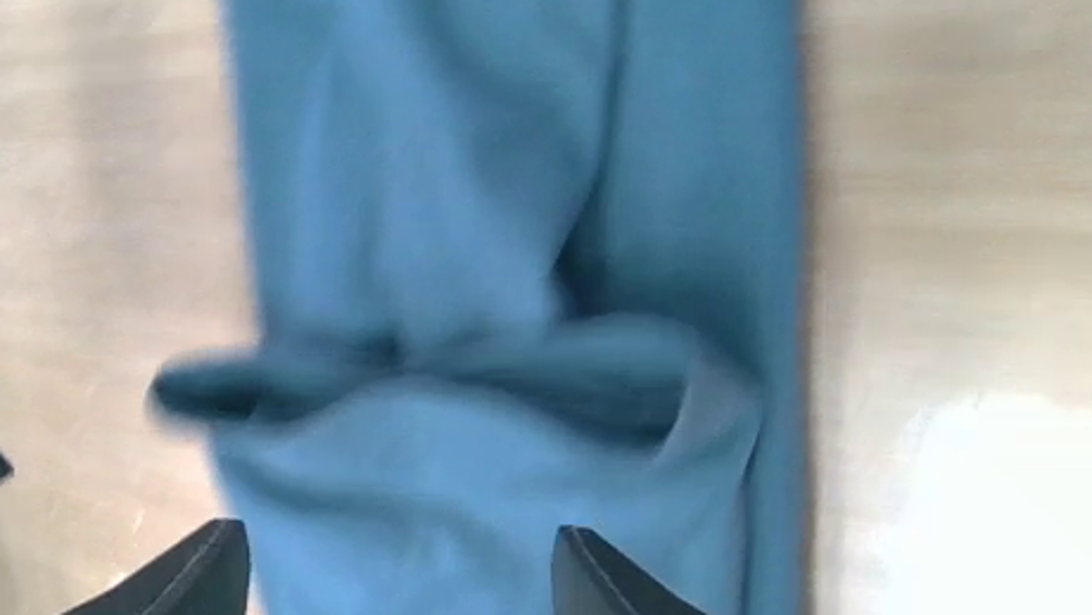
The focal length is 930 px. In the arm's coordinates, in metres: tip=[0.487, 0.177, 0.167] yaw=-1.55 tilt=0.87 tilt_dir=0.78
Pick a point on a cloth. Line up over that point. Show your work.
Cloth: pixel (521, 127)
Spot straight below the gripper: (697, 400)
Error right in the picture ≈ -0.063 m
Error up in the picture ≈ 0.068 m
Picture right, in the arm's axes = (cos(yaw), sin(yaw)) = (cos(-1.55), sin(-1.55)) = (0.021, -1.000)
Picture up, in the arm's axes = (-sin(yaw), cos(yaw)) = (1.000, 0.021)
Move = error right * picture right + error up * picture up = -0.063 * (0.021, -1.000) + 0.068 * (1.000, 0.021) = (0.067, 0.064) m
Goal = tip + move = (0.487, 0.177) + (0.067, 0.064) = (0.554, 0.241) m
Distance to move = sqrt(0.067^2 + 0.064^2) = 0.093 m
Lined up to begin with (within 0.02 m)? 0.093 >= 0.02, so no
